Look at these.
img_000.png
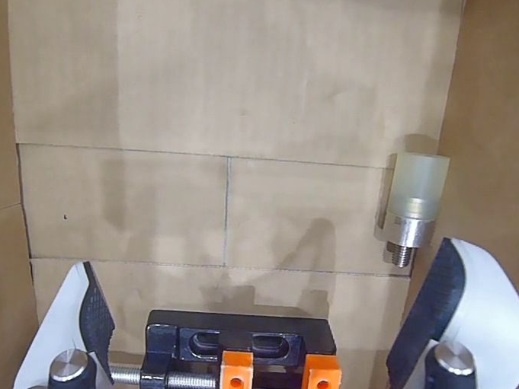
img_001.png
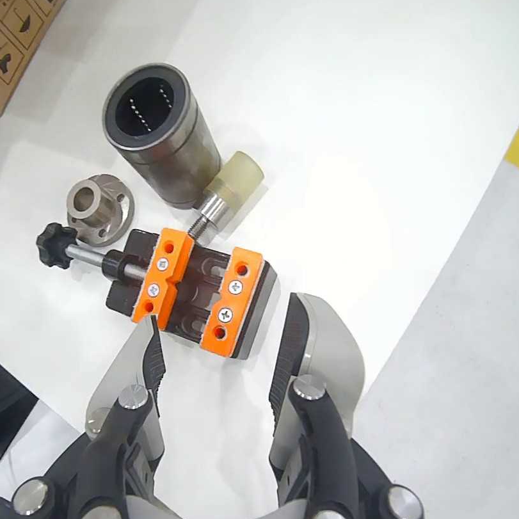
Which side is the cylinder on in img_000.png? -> Right.
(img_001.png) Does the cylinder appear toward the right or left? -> Left.
